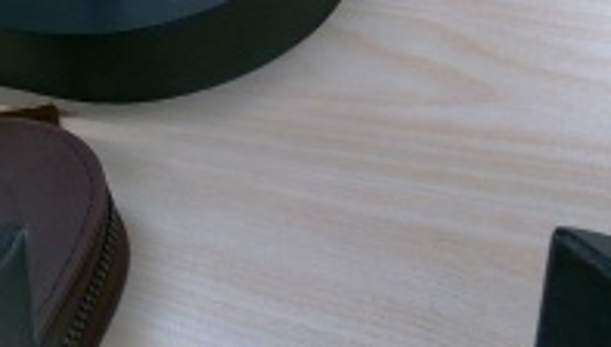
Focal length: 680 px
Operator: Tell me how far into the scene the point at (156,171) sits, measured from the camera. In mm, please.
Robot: 198
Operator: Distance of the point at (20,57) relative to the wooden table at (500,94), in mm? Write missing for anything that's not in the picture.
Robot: 148
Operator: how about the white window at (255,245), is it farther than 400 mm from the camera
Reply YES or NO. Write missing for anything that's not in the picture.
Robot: missing
